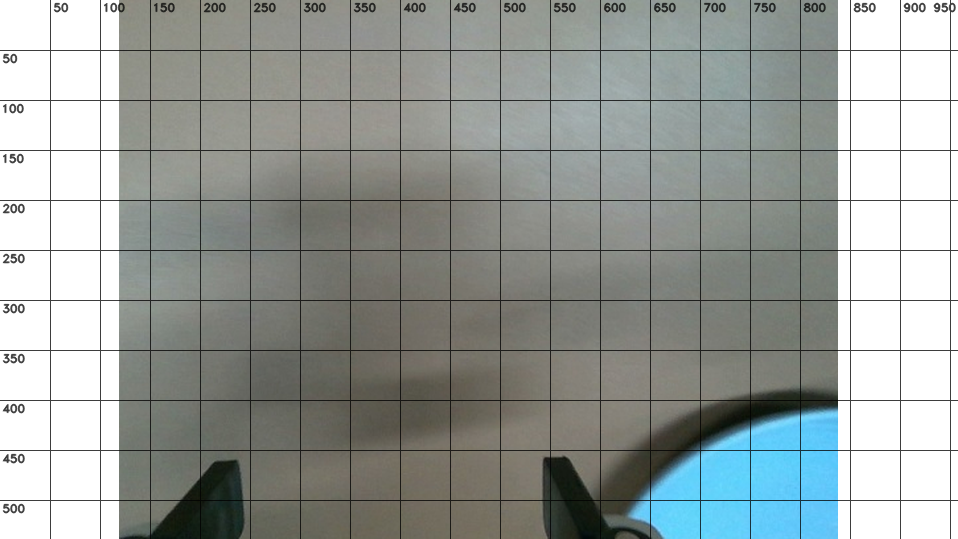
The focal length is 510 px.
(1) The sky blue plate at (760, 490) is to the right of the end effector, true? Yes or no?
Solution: Yes
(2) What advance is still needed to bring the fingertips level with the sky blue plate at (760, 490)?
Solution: Around 7 centimetres forward.
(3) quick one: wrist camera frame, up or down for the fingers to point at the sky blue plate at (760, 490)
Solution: Needs to go down.
